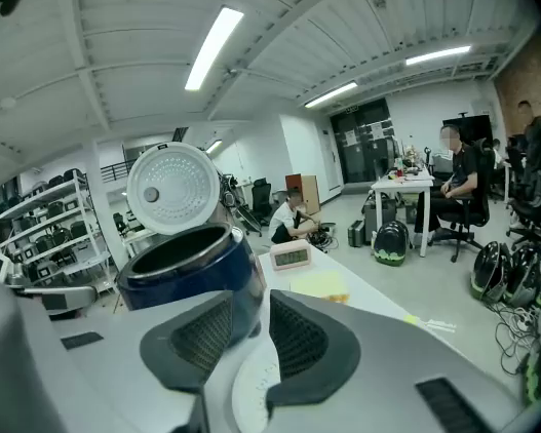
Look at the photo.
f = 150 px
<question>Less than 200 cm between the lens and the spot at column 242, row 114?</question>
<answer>No</answer>
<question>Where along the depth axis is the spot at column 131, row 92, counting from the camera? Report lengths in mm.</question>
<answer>1349</answer>
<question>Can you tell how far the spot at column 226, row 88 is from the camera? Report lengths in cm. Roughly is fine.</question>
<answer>208</answer>
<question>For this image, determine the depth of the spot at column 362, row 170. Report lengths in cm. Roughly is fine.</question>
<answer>419</answer>
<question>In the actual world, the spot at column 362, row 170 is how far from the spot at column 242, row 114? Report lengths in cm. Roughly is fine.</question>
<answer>370</answer>
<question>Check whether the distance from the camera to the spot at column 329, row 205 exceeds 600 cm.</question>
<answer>No</answer>
